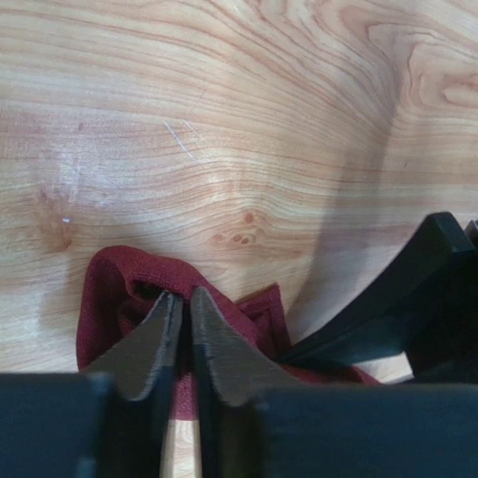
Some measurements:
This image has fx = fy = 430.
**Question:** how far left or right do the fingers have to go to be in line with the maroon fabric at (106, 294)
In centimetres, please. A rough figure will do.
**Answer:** The left/right displacement of the maroon fabric at (106, 294) relative to the tool tip is 3 cm to the left.

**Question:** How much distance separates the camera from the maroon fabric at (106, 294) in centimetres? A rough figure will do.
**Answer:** The depth of the maroon fabric at (106, 294) is 17 cm.

